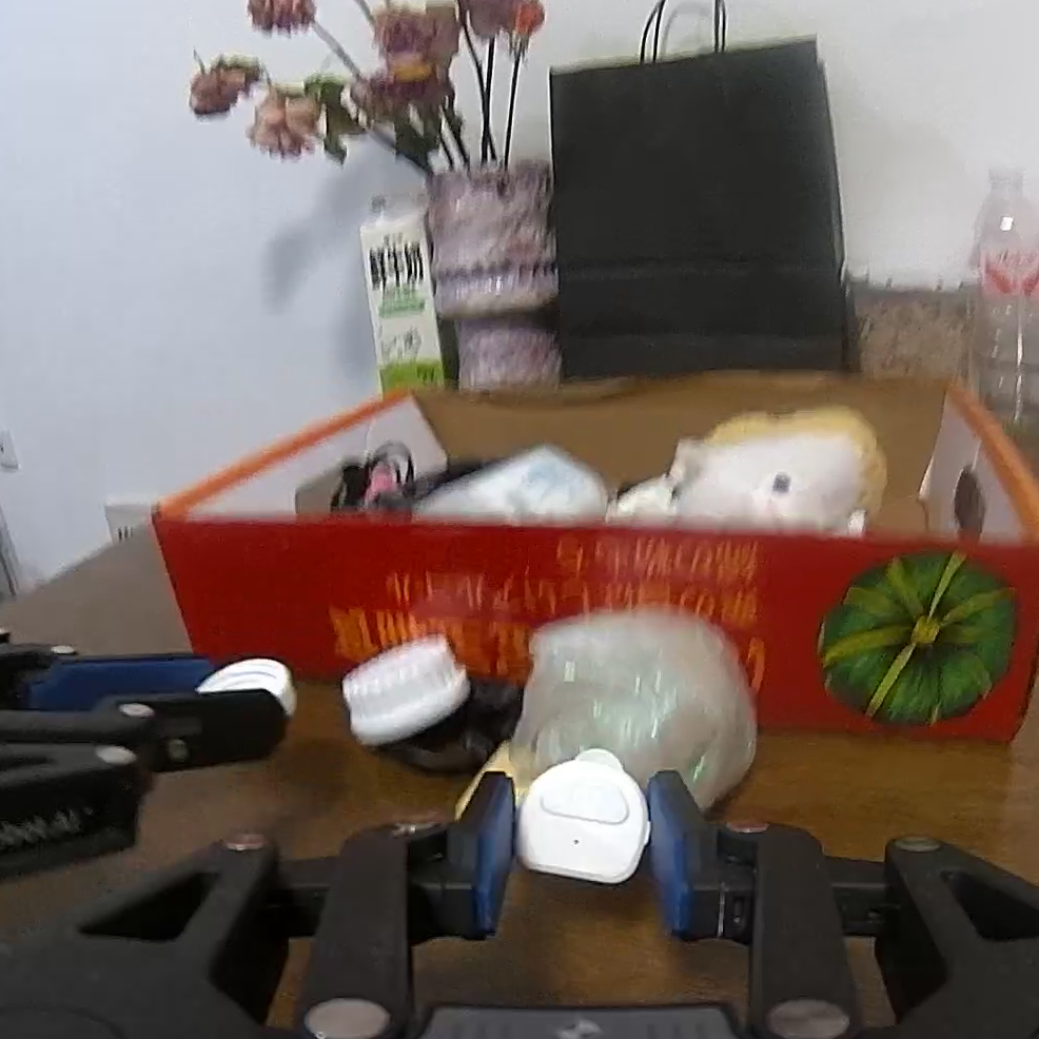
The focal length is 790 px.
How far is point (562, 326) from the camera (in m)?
0.711
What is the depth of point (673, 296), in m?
0.658
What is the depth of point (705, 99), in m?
0.571
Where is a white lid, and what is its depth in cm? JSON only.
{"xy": [407, 688], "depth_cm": 24.4}
